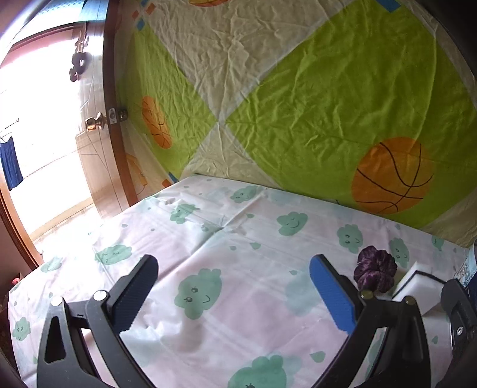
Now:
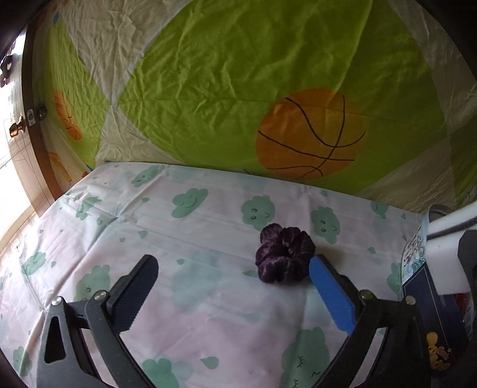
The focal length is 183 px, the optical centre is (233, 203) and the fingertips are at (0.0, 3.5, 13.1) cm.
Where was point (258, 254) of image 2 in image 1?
[358, 269]
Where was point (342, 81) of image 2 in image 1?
[420, 132]
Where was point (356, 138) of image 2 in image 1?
[426, 180]
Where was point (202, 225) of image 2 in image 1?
[307, 244]
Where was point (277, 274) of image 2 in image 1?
[373, 284]
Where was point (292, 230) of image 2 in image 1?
[382, 252]
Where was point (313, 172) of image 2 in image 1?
[391, 207]
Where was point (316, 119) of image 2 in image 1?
[400, 163]
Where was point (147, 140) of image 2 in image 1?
[252, 161]
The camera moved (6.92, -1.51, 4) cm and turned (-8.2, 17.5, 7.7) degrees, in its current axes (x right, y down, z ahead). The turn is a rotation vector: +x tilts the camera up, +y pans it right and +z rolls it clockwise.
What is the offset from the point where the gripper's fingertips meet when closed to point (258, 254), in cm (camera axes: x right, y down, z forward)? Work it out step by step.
In image 1: (358, 269)
Lens distortion: too large to triangulate
Depth ≈ 16.2 cm
Right of the camera ≈ 2.4 cm
Down from the camera ≈ 4.6 cm
Offset = (right, down, depth) − fingertips = (2.4, 4.6, 16.2) − (0.0, 3.5, 13.1) = (2.4, 1.1, 3.1) cm
If I closed now, would that point be between the fingertips? no
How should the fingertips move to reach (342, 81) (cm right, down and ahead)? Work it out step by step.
In image 1: (420, 132)
Lens distortion: too large to triangulate
Depth ≈ 14.3 cm
Right of the camera ≈ 12.3 cm
Down from the camera ≈ -13.7 cm
Offset = (right, down, depth) − fingertips = (12.3, -13.7, 14.3) − (0.0, 3.5, 13.1) = (12.3, -17.2, 1.2) cm
If I closed now, would that point be between the fingertips? no
